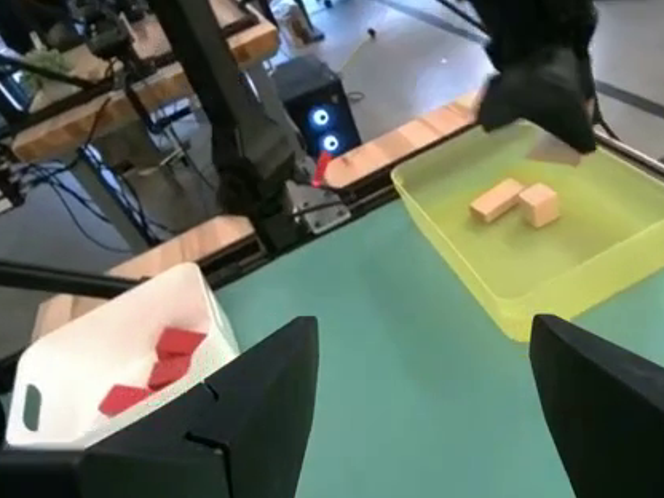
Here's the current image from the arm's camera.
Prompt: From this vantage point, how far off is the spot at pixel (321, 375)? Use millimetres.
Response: 494 mm

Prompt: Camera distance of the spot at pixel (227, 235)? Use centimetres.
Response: 72.6 cm

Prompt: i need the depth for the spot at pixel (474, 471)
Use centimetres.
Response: 37.1 cm

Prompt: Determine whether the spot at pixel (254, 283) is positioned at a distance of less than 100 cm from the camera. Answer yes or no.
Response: yes

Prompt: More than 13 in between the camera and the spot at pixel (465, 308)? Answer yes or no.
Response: yes

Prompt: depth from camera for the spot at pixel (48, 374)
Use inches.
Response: 21.7 in

